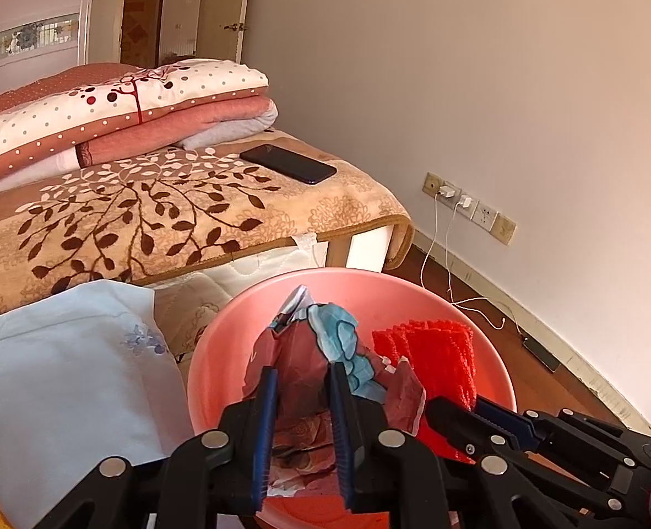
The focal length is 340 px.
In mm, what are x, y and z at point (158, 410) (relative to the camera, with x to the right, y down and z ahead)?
(-109, 95, 189)

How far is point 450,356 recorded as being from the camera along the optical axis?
0.15 m

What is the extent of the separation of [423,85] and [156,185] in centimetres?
118.9

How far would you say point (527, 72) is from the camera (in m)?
0.87

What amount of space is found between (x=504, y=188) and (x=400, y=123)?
53.5 centimetres

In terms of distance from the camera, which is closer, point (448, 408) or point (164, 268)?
point (448, 408)

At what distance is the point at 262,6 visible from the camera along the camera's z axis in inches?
71.46

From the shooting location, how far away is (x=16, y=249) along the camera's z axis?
27.1 cm

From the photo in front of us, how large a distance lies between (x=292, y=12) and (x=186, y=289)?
1996 mm

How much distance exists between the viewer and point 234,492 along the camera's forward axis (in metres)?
0.06

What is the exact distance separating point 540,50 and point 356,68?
0.89 meters

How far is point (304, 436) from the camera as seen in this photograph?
0.370ft

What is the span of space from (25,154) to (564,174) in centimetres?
135.6

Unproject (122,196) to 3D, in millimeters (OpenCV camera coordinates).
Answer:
(-258, -91, 375)

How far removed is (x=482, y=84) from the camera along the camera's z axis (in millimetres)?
1013

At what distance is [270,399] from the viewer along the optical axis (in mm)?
96

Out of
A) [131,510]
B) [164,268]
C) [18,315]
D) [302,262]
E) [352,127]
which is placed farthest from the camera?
[352,127]

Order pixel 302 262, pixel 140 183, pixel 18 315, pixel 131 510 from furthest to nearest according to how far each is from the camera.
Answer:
1. pixel 302 262
2. pixel 140 183
3. pixel 18 315
4. pixel 131 510

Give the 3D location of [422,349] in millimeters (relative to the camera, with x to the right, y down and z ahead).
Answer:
(49, 41, 160)

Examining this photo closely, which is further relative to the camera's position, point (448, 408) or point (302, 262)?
point (302, 262)

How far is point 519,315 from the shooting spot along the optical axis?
1.09m

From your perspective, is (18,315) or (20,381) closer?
(20,381)

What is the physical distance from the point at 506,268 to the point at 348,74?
1149 mm
